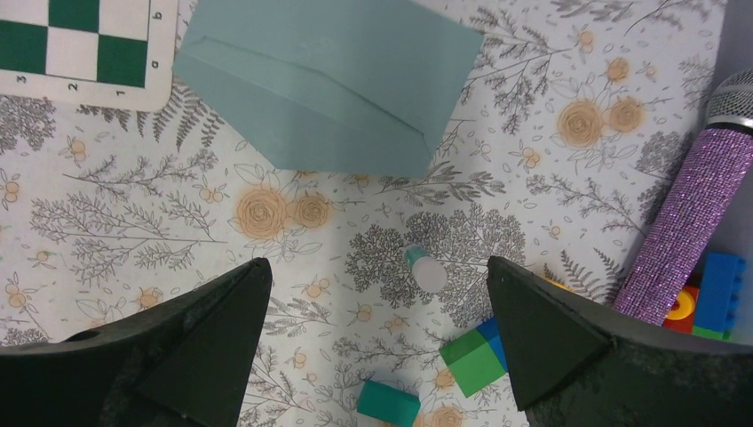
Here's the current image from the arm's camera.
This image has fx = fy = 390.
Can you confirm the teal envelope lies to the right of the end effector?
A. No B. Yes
A
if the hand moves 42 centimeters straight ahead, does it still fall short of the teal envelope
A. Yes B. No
B
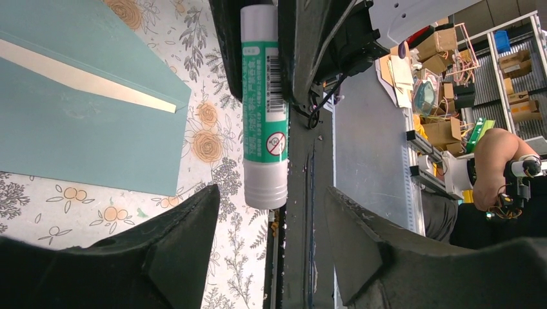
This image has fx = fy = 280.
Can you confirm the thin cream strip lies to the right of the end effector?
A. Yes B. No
B
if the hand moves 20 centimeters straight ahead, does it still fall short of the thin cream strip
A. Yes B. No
B
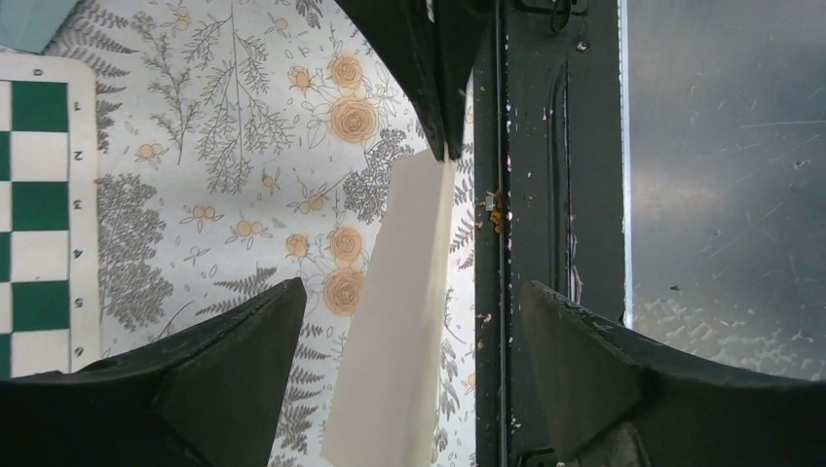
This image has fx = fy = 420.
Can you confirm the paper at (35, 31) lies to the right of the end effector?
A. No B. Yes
A
